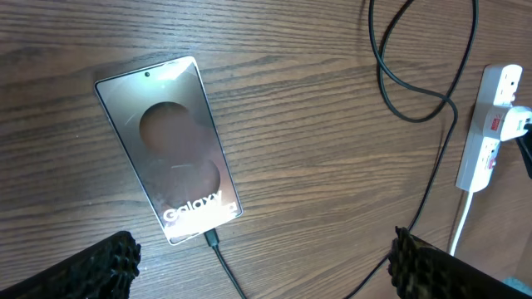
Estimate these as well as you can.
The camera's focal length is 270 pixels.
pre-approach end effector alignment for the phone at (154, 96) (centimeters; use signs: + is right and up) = -9.0, 1.5
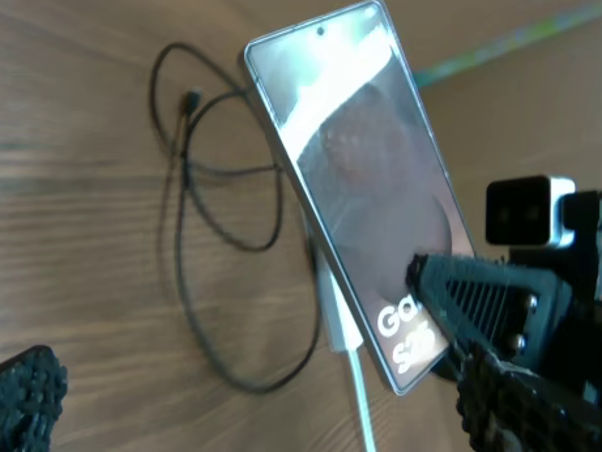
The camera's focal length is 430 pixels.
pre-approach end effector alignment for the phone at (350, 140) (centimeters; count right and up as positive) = 3.7, 2.1
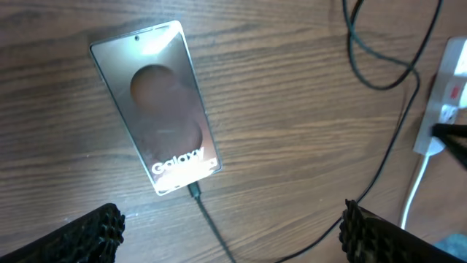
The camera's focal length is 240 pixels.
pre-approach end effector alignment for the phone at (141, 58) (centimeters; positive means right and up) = -8.0, 3.9
